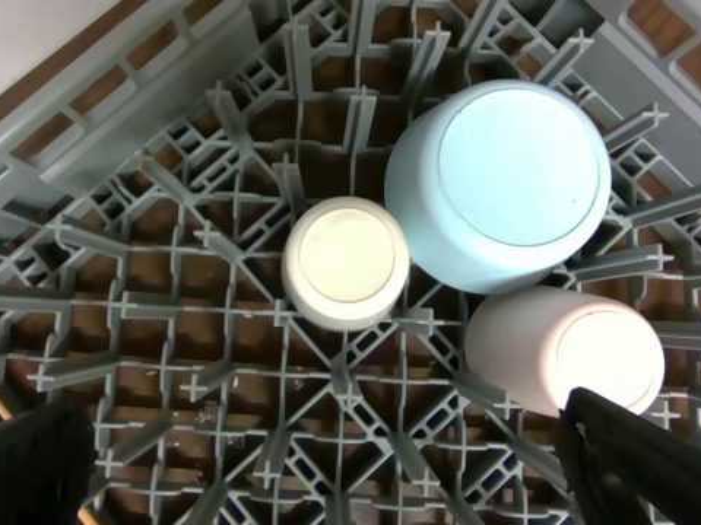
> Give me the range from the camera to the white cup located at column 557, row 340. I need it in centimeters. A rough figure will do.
22 centimeters.
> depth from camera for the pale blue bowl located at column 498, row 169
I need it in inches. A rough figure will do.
9 inches.
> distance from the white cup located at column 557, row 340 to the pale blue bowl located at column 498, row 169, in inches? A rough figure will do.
3 inches.
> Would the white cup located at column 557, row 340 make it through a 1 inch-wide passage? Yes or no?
No.
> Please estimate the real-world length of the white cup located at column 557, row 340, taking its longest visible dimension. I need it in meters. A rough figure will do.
0.10 meters.
